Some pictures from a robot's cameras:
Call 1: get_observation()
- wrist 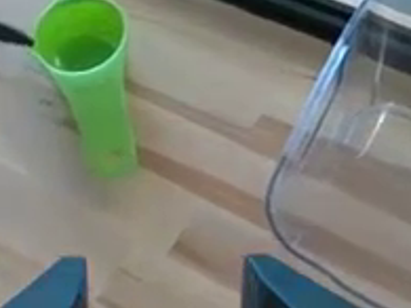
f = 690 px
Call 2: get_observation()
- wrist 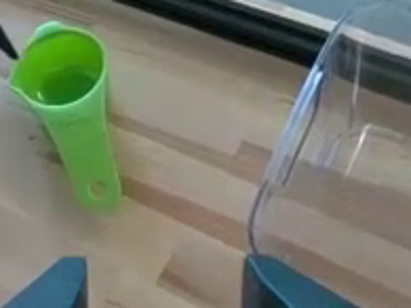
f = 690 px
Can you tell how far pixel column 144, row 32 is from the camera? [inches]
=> Depth: 20 inches.
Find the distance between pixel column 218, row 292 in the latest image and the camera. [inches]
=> Around 16 inches.
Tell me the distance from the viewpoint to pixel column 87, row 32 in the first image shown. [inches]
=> 19 inches from the camera.
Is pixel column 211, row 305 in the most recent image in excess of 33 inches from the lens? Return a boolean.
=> false
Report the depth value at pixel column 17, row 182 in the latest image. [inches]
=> Estimated at 18 inches.
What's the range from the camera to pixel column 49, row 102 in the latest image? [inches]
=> Depth: 19 inches.
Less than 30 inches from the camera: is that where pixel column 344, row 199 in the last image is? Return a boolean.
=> true
